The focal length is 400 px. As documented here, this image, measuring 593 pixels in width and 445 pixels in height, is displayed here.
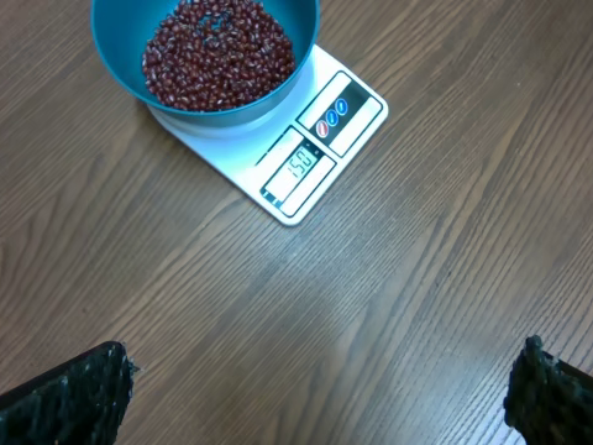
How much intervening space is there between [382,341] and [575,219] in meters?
0.223

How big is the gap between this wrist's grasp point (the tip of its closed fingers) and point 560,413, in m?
0.050

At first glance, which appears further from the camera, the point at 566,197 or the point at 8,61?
the point at 8,61

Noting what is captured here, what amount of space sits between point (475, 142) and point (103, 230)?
1.192 feet

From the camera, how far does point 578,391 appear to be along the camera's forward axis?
0.223 feet

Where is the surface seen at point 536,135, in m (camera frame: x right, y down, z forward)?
(0.242, -0.088, 0.385)

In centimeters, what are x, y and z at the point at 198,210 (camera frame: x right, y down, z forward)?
(-9.0, -1.1, 37.9)

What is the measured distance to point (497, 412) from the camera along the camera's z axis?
0.339 m

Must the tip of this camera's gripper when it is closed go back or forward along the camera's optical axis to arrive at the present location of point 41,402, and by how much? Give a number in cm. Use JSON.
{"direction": "back", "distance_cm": 2.6}

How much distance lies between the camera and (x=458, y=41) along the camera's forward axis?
40.6cm

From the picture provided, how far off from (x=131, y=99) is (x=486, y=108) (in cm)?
35.2

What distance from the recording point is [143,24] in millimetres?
351

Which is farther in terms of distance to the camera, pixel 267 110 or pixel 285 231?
pixel 285 231

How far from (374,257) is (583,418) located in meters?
0.301

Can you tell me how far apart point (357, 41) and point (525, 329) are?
325mm

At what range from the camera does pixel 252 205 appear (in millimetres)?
379

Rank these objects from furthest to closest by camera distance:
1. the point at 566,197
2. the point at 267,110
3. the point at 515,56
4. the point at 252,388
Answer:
the point at 515,56 → the point at 566,197 → the point at 252,388 → the point at 267,110

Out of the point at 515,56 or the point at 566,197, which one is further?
the point at 515,56

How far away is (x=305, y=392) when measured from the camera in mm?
347

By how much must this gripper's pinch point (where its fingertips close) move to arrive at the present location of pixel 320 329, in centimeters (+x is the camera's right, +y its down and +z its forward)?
(1.6, 6.1, 26.1)

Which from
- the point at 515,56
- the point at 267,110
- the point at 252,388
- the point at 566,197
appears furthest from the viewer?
the point at 515,56

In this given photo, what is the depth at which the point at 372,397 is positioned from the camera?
1.129 ft

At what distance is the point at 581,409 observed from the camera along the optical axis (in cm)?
6.7

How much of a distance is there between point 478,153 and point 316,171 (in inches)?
6.41

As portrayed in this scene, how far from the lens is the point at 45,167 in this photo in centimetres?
39.2

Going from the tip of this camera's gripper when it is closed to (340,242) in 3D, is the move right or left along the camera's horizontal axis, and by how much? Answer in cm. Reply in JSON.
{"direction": "right", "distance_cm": 3.5}

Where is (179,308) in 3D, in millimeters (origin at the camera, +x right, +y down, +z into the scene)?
(-103, 76, 363)
